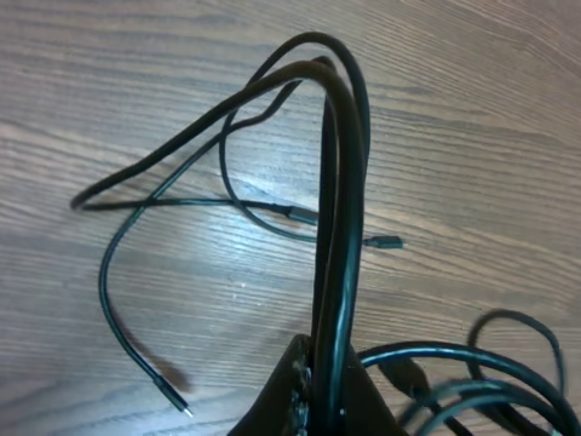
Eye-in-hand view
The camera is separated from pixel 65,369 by 279 millimeters.
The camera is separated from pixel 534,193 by 396 millimeters.
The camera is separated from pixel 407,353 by 348 millimeters.
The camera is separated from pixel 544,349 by 394 millimeters.
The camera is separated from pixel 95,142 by 287 millimeters.
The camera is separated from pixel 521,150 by 392 millimeters.
